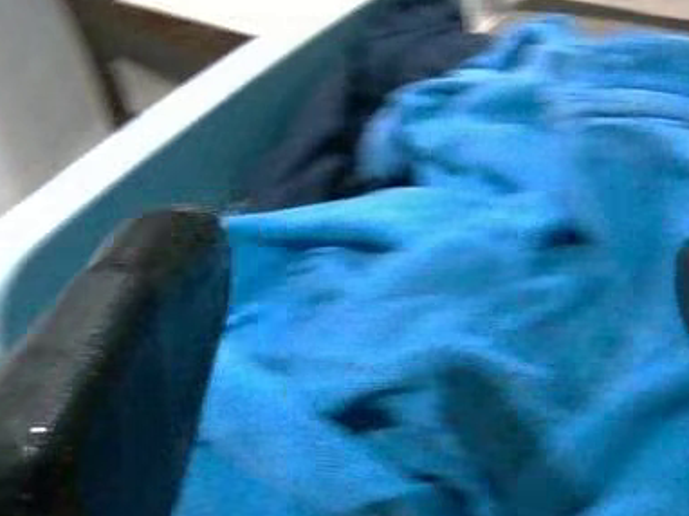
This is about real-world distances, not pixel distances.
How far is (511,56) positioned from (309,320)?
0.158m

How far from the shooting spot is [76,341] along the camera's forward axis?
2.68 inches

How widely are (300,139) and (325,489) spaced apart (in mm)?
216

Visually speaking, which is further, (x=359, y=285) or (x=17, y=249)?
(x=17, y=249)

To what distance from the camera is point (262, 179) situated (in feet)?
1.194

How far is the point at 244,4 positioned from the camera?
3.141 ft

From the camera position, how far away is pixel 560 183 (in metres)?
0.176

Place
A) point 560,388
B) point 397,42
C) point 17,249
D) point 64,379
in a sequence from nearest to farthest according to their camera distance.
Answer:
point 64,379 < point 560,388 < point 17,249 < point 397,42

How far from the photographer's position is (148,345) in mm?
74

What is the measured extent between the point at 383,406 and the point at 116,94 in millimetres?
1012

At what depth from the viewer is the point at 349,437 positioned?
0.184m

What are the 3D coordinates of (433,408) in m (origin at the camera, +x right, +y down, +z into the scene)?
(0.022, 0.036, 0.179)

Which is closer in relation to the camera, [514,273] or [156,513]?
[156,513]

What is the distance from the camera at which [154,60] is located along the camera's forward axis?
0.918m

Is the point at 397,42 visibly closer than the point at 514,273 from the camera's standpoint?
No

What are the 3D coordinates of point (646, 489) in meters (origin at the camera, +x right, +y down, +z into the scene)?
(0.066, 0.050, 0.157)

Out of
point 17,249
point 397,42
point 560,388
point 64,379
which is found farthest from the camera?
point 397,42

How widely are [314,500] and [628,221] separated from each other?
4.03 inches

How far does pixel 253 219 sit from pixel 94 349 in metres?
0.194

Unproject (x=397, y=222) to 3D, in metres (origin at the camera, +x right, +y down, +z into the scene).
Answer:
(0.016, -0.010, 0.212)

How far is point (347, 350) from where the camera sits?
7.48 inches

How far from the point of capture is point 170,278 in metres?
0.082

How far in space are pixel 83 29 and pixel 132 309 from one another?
1043 mm
